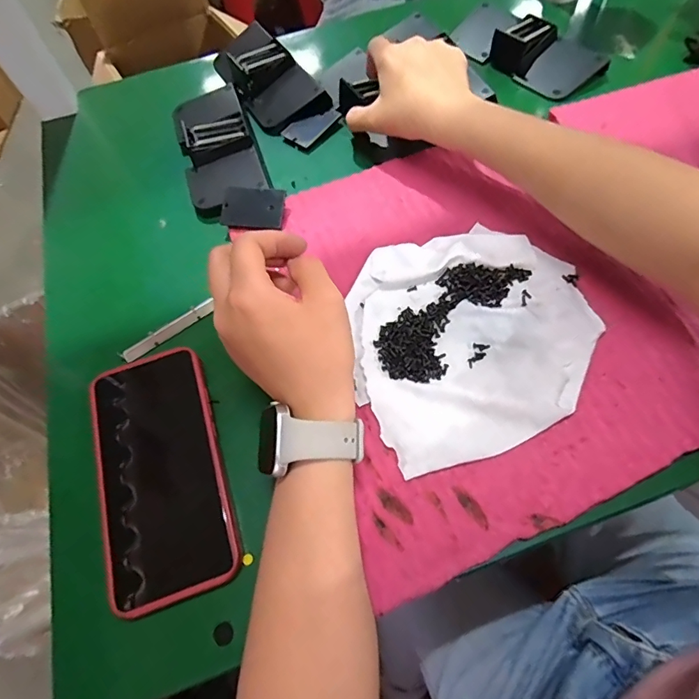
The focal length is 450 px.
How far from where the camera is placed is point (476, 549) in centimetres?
27.5

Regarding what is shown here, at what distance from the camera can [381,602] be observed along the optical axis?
26.7 centimetres

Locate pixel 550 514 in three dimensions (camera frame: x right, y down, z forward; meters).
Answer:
(0.124, 0.101, 0.279)

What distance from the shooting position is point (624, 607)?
0.435 metres

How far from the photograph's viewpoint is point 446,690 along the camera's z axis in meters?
0.470

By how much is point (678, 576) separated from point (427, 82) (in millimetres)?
510

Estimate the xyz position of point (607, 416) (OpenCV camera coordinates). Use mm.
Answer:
(173, 45, 301)

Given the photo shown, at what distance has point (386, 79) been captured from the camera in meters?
0.384

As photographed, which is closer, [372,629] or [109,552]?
[372,629]

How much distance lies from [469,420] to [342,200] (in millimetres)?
226

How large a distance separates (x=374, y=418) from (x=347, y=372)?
0.066 metres

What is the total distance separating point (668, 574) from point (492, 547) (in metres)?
0.295

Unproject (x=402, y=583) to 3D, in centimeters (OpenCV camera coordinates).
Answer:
(3.1, 13.8, 27.0)

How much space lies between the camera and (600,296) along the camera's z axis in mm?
340

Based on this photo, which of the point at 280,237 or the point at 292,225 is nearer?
the point at 280,237

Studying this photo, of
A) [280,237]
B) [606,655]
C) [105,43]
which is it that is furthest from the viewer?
[105,43]

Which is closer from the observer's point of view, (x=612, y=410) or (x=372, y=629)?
(x=372, y=629)

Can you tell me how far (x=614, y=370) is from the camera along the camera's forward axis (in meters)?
0.313

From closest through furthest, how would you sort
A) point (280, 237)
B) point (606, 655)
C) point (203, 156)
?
point (280, 237) → point (606, 655) → point (203, 156)

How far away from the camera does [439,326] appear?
33.8 cm

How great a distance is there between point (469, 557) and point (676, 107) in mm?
455

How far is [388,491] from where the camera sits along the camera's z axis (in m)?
0.292

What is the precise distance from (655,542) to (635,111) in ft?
1.423
